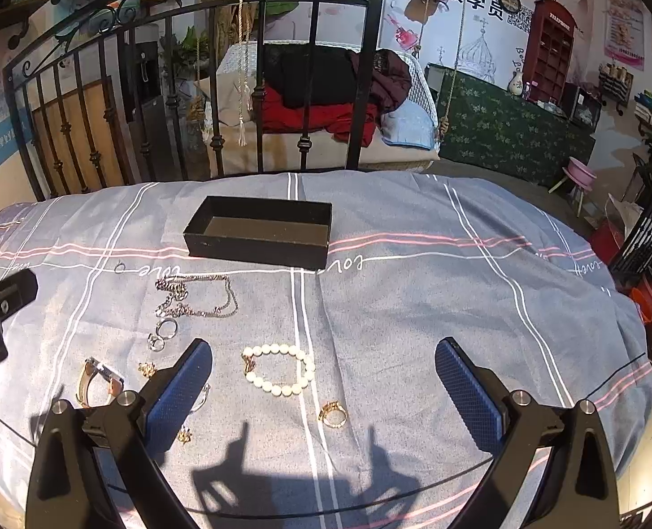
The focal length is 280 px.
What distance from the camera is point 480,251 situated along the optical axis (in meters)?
0.40

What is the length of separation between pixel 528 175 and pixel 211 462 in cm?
278.7

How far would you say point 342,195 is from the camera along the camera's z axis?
466 mm

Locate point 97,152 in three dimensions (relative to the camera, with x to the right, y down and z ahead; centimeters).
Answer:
(-70.5, -34.3, 57.9)

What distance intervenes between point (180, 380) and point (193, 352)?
0.02 meters

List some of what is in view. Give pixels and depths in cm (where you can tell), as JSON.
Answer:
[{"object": "black iron bed rail", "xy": [215, 88], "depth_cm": 50.6}, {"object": "bedspread", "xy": [457, 294], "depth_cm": 33.1}, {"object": "watch", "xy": [98, 381], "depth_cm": 20.4}, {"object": "gold ring", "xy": [333, 415]}, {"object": "silver chain necklace", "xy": [197, 296]}, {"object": "open black box", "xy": [259, 233]}]

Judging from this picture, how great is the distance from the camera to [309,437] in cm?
20.5

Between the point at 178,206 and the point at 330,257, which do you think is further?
the point at 178,206

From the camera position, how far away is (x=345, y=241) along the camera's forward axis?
38.9 centimetres

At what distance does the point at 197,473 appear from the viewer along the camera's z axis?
0.17 meters

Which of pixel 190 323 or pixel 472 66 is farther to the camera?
pixel 472 66

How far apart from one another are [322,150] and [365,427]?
3.518ft

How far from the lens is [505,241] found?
0.42m

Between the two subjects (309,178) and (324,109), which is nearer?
(309,178)

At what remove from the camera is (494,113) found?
1606mm

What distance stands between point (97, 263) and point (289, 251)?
0.31 metres

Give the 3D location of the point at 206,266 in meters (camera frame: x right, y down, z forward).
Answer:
(-0.163, 0.003, 0.351)

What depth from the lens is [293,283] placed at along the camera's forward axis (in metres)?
0.34
